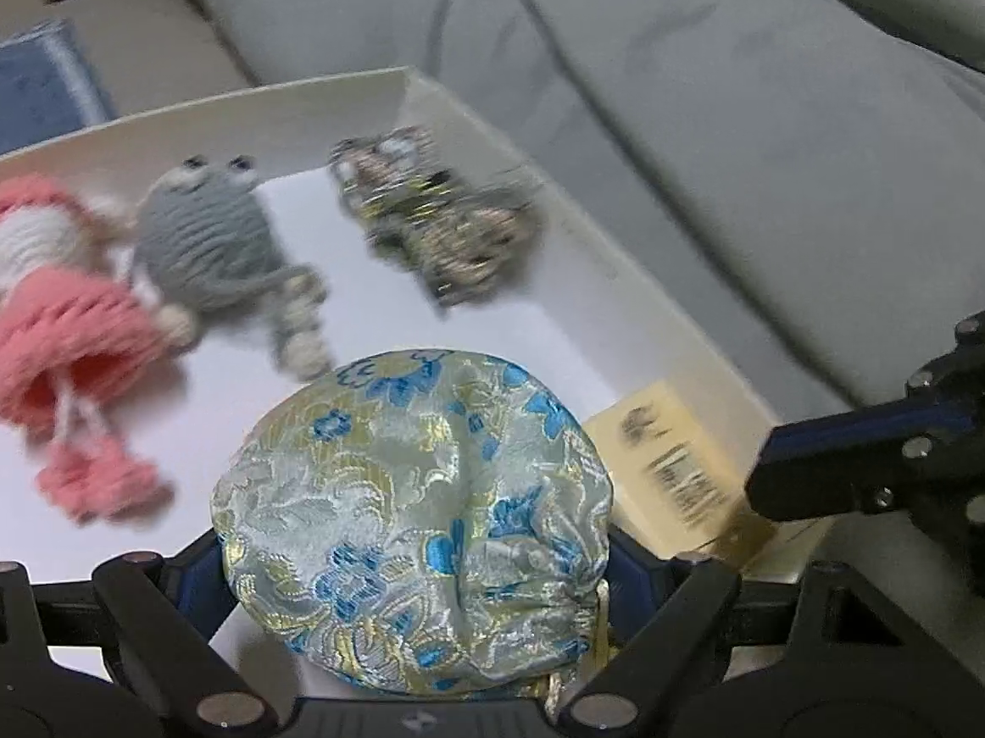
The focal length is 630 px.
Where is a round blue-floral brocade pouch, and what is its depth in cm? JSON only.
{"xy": [414, 523], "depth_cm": 11.7}
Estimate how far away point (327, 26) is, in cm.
31.3
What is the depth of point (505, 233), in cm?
23.7
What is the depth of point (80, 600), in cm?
8.8
